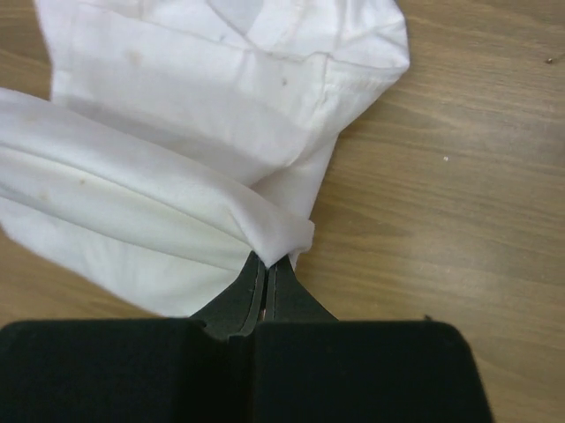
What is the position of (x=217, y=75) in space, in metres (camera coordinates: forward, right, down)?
(0.226, -0.044, -0.091)

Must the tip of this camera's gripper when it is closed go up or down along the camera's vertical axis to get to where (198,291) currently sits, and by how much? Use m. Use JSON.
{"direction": "down", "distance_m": 0.032}

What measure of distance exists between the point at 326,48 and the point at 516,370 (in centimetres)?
25.0

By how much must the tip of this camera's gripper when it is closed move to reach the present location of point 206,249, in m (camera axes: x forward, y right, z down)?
(0.006, -0.029, -0.003)

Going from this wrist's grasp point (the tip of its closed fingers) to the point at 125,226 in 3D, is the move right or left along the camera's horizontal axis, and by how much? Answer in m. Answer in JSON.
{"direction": "left", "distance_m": 0.067}

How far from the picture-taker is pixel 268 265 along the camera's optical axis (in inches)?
4.84

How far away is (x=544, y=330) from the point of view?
0.225 meters

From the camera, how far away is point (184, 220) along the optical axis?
6.05 inches

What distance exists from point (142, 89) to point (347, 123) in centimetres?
14.8

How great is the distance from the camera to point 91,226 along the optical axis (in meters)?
0.166

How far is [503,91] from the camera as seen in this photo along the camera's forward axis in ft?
0.649

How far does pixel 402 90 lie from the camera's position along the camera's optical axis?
211mm

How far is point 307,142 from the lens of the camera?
0.204 metres

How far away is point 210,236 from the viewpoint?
0.500ft

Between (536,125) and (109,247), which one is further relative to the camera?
(109,247)

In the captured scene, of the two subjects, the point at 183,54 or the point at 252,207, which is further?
the point at 183,54

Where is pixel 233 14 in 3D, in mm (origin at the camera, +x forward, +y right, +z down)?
(222, -33, -129)

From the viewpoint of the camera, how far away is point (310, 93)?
0.638 feet

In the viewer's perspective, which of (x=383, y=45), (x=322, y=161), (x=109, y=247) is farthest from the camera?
(x=109, y=247)

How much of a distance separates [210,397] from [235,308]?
1.56 inches

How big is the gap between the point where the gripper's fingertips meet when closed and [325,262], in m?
0.108

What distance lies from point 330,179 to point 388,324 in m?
0.204

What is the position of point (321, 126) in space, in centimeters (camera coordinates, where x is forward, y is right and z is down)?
(19.6, 2.1, -4.9)

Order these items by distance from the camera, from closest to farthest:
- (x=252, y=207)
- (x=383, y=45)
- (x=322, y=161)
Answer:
(x=252, y=207)
(x=383, y=45)
(x=322, y=161)

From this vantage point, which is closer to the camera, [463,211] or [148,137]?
[463,211]

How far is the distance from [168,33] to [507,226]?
0.833 ft

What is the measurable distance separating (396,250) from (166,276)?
0.523 ft
